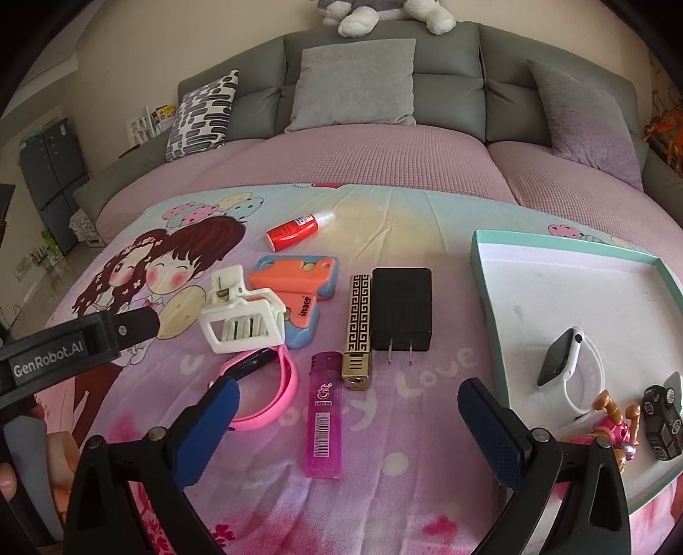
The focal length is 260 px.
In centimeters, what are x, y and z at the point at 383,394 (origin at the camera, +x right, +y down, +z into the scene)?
(2.2, 5.6, 15.0)

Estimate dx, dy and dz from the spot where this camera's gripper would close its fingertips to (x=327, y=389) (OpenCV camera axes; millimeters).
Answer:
(-12, 15, 19)

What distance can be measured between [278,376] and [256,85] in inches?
47.61

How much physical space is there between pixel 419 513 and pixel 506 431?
7.5cm

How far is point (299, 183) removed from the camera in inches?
15.78

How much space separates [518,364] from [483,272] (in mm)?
67

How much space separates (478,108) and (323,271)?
2.863ft

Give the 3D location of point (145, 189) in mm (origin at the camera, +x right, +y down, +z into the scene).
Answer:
(-728, -408, 682)

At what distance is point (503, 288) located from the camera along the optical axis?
18.5 cm

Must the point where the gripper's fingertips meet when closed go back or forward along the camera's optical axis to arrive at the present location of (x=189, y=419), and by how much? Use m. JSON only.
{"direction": "back", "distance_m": 0.058}

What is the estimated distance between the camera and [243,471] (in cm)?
12.1

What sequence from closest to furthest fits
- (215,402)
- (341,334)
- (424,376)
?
1. (215,402)
2. (424,376)
3. (341,334)

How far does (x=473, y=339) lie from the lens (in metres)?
0.16

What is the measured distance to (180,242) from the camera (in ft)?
0.96

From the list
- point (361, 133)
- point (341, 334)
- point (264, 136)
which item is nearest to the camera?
point (341, 334)

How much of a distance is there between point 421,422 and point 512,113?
3.055ft

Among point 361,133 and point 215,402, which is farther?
point 361,133

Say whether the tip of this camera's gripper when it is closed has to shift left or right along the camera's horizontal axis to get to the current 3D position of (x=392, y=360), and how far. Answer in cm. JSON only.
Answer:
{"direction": "right", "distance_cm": 2.9}

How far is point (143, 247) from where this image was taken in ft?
0.99

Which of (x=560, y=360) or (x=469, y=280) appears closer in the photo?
(x=560, y=360)

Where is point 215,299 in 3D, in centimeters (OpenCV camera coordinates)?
(-7.5, -0.1, 13.8)

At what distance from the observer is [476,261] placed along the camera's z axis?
186 millimetres

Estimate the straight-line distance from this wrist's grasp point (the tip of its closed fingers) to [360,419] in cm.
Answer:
3.5

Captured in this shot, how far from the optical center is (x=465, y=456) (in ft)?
0.38

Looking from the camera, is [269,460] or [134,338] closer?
[134,338]

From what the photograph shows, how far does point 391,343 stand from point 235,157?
0.68m

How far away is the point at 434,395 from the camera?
144 mm
